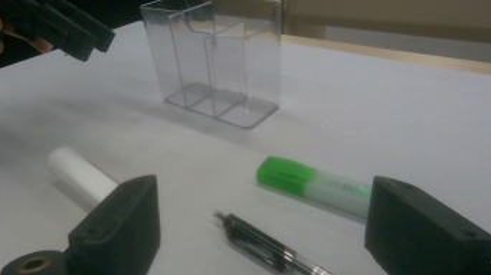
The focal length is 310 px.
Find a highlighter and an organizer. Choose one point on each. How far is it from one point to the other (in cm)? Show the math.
Highlighter: pixel (311, 185), depth ≈ 21.8 cm
Organizer: pixel (221, 61), depth ≈ 27.5 cm
Gap in the image plane ≈ 12.5 cm
Depth gap = 27.5 − 21.8 = 5.7 cm
Distance = √(gap in the image plane² + depth gap²) = √(12.5² + 5.7²) = 13.7 cm
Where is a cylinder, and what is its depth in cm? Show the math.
Pixel: (81, 176)
Opposite edges: (70, 186), (89, 162)
Span in the image = √((89 − 70)² + (186 − 162)²) = 31 px
Real span ≈ 2.2 cm
Depth = focal length × real span / span in the image = 310 × 2.2 / 31 = 22.0 cm
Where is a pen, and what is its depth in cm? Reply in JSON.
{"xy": [304, 271], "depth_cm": 17.2}
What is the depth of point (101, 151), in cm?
29.5
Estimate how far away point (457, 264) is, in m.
0.07
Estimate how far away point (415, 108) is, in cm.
30.9
